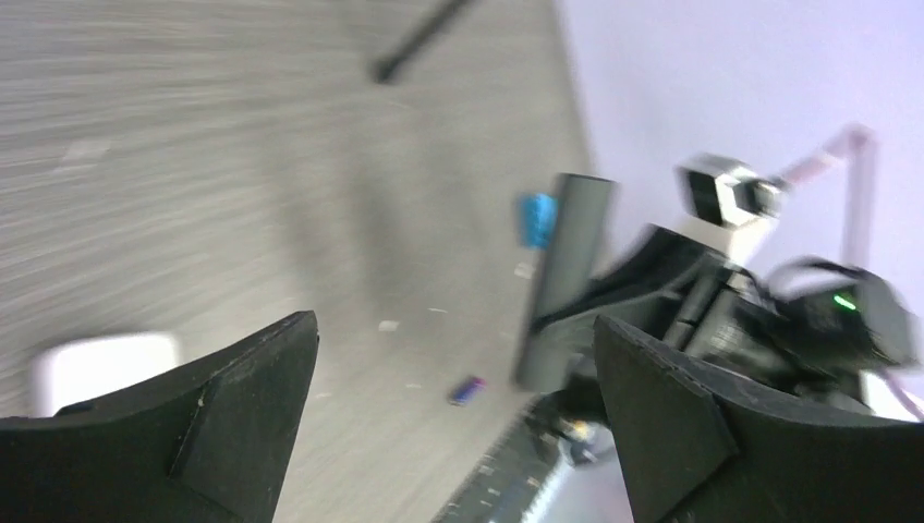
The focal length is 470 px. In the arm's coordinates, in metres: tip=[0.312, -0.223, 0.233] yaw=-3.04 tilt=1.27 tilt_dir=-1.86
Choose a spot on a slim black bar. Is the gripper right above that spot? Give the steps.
Slim black bar: at (386, 68)
Spot straight below the gripper: (176, 339)
Offset right in the image ≈ 0.142 m
Offset up in the image ≈ 0.251 m
Image right, in the arm's axes = (cos(yaw), sin(yaw)) = (cos(-3.04), sin(-3.04)) = (-0.995, -0.101)
Image up, in the arm's axes = (-sin(yaw), cos(yaw)) = (0.101, -0.995)
Move = offset right × image right + offset up × image up = 0.142 × (-0.995, -0.101) + 0.251 × (0.101, -0.995) = (-0.116, -0.264) m
New position = tip + move = (0.312, -0.223) + (-0.116, -0.264) = (0.196, -0.487) m
Distance to move = √((-0.116)² + (-0.264)²) = 0.288 m
Lined up (within 0.02 m)? 0.288 ≥ 0.02, so no
